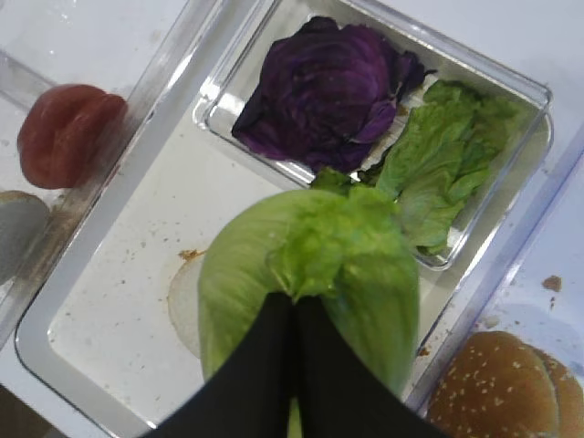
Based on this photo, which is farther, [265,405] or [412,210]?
[412,210]

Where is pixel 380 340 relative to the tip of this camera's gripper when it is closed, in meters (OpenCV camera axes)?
(0.024, 0.005, 0.005)

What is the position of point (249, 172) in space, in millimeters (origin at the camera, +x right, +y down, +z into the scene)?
(-35, -26, 350)

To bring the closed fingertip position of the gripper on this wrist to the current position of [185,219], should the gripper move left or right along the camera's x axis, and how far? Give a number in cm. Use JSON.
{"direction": "left", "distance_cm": 8.6}

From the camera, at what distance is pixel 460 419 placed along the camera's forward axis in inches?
9.82

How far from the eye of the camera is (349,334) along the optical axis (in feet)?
0.389

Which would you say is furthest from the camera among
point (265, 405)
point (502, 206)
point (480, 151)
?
point (502, 206)

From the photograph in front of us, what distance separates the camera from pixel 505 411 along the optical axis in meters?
0.230

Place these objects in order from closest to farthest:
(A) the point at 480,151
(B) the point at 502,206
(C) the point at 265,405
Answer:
(C) the point at 265,405 → (A) the point at 480,151 → (B) the point at 502,206

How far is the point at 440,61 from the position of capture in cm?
31.3

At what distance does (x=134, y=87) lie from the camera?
1.209ft

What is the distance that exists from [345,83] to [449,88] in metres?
0.076

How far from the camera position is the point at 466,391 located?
25.3 centimetres

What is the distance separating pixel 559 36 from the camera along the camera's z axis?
330mm

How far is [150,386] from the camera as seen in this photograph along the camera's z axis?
1.140ft

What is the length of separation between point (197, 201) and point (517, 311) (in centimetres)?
25.1

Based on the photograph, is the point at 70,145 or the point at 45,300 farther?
the point at 45,300

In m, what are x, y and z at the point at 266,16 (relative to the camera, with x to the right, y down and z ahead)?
(-0.022, -0.150, 0.356)

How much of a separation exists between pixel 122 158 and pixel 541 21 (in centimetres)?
33.0

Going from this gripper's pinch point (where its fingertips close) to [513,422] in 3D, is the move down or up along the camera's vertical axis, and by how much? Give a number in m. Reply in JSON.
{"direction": "down", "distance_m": 0.076}

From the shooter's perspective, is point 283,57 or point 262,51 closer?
point 283,57

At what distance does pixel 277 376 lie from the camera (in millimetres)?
80

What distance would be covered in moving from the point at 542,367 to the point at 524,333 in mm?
86

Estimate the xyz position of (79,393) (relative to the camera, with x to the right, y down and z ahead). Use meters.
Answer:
(-0.162, 0.142, 0.340)

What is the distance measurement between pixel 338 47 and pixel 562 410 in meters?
0.250

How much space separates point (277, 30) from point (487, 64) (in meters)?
0.159

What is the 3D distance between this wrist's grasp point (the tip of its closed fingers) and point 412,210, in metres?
0.200
